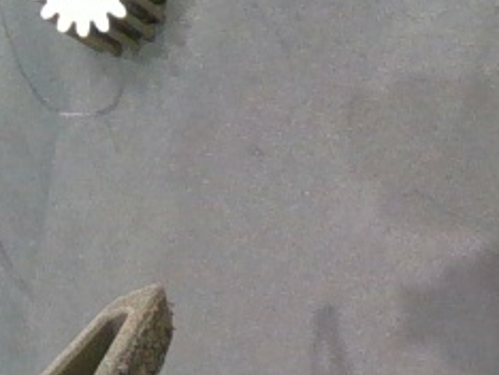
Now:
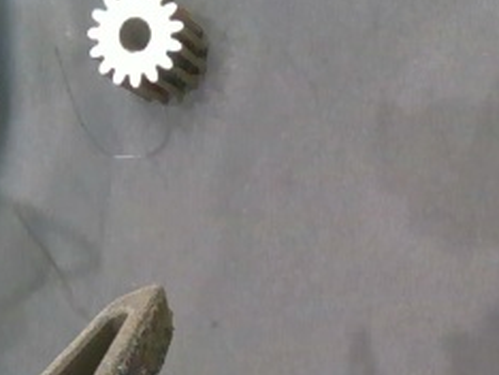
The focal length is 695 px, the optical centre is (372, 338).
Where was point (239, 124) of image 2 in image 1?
[201, 82]
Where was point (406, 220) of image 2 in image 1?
[382, 198]
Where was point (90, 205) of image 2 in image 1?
[32, 165]
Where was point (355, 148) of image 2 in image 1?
[329, 115]
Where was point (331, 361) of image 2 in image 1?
[296, 347]
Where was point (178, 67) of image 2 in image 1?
[132, 15]
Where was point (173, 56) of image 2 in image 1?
[127, 3]
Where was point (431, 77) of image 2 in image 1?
[416, 41]
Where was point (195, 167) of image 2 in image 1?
[150, 128]
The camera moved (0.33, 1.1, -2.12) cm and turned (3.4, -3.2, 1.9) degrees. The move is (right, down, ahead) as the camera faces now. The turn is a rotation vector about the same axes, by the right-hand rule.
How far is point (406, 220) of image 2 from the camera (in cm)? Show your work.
Match in image 1: (382, 198)
Lens distortion: small
Without the rotation = (382, 198) rotated by (-3.4, 3.2, -1.9) degrees = (417, 239)
Shift in y = 239 - 220 = 19 px
Pixels from centre = 239 - 338 = -99 px
Depth = (focal length * move down - pixels from centre * move ahead) / shift = (695 * 1.1 - (-99) * (-2.12)) / 19 = (764.5 - 209.88) / 19 = 554.62 / 19 = 29.2 cm
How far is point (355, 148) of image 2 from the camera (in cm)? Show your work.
Match in image 1: (329, 115)
Lens distortion: small
Without the rotation = (329, 115) rotated by (-3.4, 3.2, -1.9) degrees = (362, 161)
Shift in y = 161 - 148 = 13 px
Pixels from centre = 161 - 338 = -177 px
Depth = (focal length * move down - pixels from centre * move ahead) / shift = (695 * 1.1 - (-177) * (-2.12)) / 13 = (764.5 - 375.24) / 13 = 389.26 / 13 = 29.9 cm
